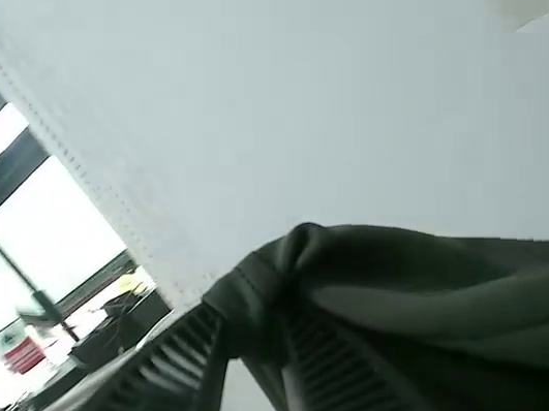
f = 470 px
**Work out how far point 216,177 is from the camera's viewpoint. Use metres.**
0.653

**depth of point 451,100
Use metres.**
0.577

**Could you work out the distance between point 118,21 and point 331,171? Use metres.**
0.350

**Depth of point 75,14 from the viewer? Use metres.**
0.647

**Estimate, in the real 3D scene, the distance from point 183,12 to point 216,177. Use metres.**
0.218

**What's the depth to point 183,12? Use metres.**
0.620

